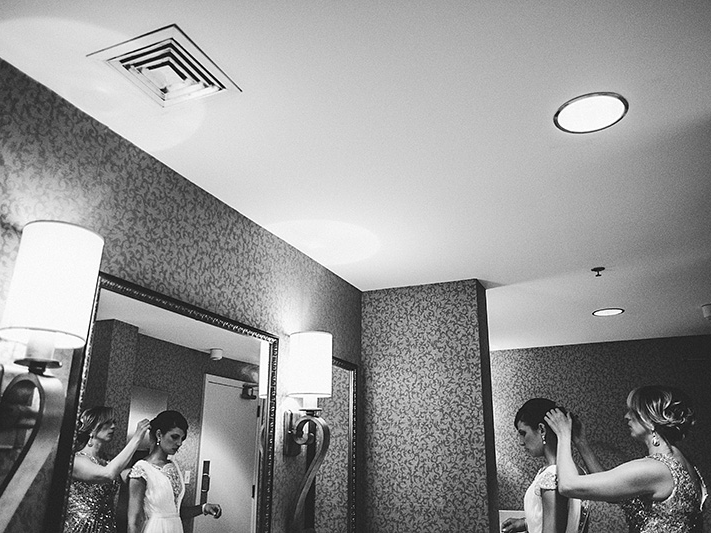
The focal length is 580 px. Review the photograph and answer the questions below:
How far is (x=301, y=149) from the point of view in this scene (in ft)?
7.00

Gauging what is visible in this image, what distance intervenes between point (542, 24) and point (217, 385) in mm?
1714

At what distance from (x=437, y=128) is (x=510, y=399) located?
4.43 meters

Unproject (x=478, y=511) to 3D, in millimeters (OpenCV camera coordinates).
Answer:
(672, 1341, 3202)

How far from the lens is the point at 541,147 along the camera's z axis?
7.00 feet

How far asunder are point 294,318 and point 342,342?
590 millimetres

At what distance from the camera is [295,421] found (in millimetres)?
2866

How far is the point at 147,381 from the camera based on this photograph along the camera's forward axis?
1971 millimetres

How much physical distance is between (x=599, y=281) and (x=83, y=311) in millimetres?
3132

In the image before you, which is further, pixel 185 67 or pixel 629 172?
pixel 629 172

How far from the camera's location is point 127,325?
1948mm

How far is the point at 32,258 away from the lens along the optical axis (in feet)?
4.76

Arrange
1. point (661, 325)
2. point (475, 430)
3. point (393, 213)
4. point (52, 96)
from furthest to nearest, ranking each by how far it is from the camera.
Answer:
point (661, 325) > point (475, 430) > point (393, 213) > point (52, 96)

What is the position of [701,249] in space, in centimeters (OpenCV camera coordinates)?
(186, -9, 317)

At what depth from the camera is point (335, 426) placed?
3.31m

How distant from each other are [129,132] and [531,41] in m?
1.34

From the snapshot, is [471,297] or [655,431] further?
[471,297]

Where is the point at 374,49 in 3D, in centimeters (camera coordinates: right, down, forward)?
(5, -60, 161)

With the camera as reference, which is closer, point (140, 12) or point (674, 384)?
point (140, 12)

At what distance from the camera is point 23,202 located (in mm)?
1634

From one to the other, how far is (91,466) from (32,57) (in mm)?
1205

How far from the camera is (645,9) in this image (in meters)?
1.50

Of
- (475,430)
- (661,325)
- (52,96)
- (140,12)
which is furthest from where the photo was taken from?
(661,325)
